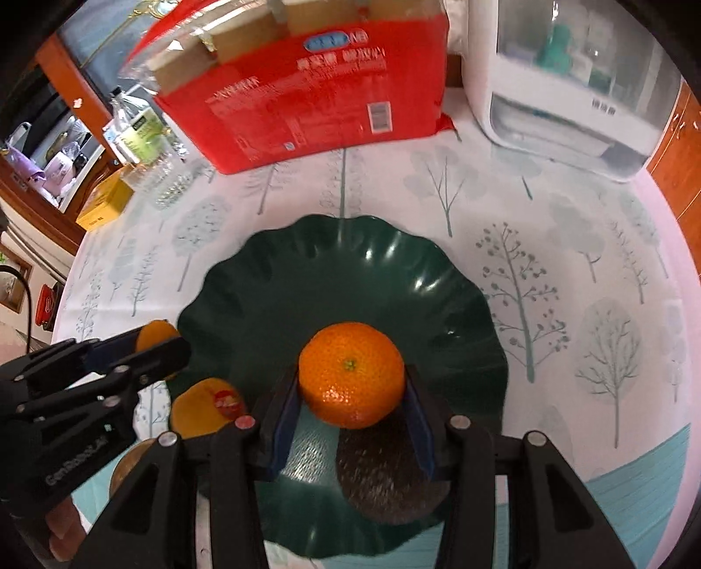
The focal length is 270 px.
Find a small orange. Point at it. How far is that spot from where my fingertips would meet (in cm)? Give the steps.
Where the fingertips would meet: at (353, 374), depth ≈ 12.9 cm
Small orange: at (351, 368), depth ≈ 9.8 cm
Forward = object depth - fingertip depth = 9.8 - 12.9 = -3.1 cm
Right of the fingertips ≈ -0.1 cm
Down from the fingertips ≈ -1.1 cm
Distance = sqrt(forward^2 + right^2 + down^2) = sqrt((-3.1)^2 + (-0.1)^2 + (-1.1)^2) = 3.3 cm
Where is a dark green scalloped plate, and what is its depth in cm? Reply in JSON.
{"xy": [320, 271], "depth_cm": 19.5}
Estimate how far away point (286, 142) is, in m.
0.244
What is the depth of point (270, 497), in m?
0.143
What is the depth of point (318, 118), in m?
0.217
